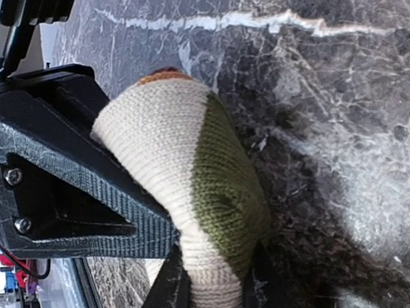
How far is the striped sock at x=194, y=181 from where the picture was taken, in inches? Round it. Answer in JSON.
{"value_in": 3}
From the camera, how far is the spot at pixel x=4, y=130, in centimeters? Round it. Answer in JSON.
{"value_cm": 9}
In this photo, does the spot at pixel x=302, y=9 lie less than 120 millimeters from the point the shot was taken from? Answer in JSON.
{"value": true}
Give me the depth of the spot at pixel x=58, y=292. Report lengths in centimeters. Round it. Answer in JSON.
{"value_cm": 38}
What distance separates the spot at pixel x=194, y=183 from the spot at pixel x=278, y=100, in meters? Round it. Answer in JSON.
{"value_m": 0.04}
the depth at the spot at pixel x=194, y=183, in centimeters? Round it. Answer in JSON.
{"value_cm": 8}
